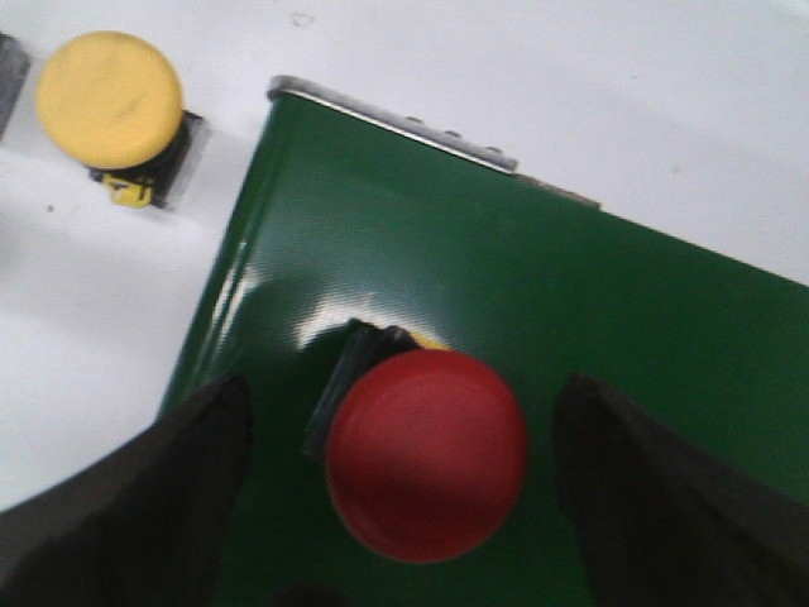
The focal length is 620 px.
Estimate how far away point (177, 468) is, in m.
0.09
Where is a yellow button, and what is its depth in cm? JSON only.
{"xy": [108, 89], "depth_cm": 17.2}
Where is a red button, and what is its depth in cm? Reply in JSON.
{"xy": [427, 443], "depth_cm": 11.2}
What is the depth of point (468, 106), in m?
0.27
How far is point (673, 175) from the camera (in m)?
0.29
